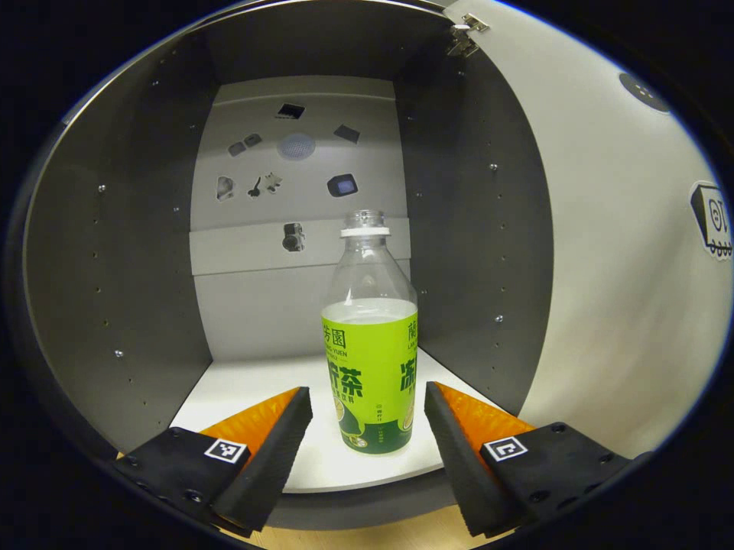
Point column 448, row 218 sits 29.4 centimeters from the camera.
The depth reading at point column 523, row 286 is 18.3 centimeters.
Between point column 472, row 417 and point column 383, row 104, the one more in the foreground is point column 472, row 417.
